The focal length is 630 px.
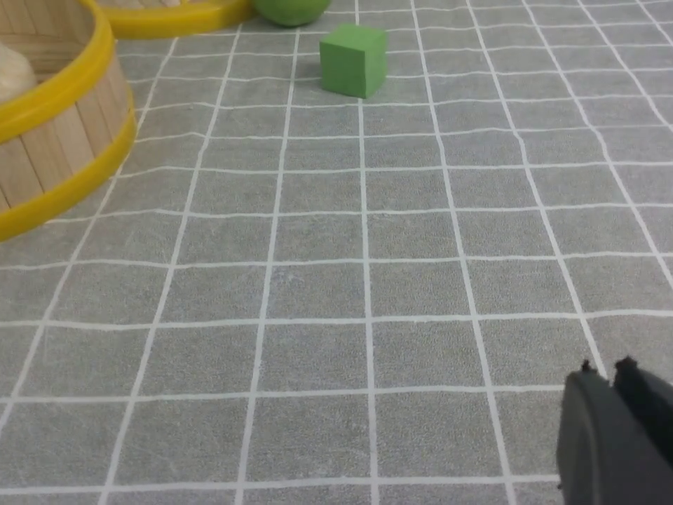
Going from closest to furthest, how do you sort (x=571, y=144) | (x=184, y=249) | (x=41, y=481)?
(x=41, y=481), (x=184, y=249), (x=571, y=144)

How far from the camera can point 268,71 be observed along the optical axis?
0.485 meters

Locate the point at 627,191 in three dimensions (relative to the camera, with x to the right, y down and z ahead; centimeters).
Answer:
(16.7, -3.5, 36.2)

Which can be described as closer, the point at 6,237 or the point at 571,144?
the point at 6,237

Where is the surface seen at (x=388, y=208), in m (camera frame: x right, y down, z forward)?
(0.030, -0.025, 0.358)

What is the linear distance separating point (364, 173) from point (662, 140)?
0.191m

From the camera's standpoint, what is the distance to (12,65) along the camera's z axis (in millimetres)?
400

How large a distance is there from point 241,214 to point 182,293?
0.211ft

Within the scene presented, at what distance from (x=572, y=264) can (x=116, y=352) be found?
0.735 ft

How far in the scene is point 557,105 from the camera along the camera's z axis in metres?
0.436

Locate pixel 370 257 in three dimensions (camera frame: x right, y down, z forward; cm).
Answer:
(1.8, 0.3, 32.8)

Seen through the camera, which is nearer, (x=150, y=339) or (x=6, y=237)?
(x=150, y=339)

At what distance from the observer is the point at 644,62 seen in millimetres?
480

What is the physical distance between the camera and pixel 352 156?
399mm

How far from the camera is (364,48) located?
0.427 meters

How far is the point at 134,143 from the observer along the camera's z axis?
0.417 m

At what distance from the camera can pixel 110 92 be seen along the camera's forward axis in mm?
380

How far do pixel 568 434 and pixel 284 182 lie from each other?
0.298m

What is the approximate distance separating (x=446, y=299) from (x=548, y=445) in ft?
0.277

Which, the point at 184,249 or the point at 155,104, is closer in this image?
the point at 184,249

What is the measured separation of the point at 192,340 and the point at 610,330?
190 millimetres

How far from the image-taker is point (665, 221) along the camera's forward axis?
34.1 cm

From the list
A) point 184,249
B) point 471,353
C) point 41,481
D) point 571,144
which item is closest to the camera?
point 41,481
